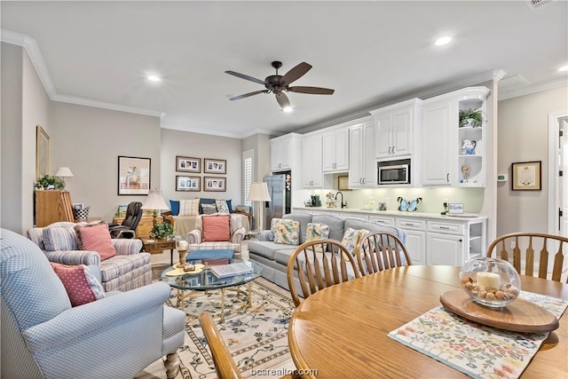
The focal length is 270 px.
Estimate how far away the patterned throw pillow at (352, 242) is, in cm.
304.7
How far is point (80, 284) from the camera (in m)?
1.441
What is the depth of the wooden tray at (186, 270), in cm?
266.9
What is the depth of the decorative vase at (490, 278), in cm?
106.2
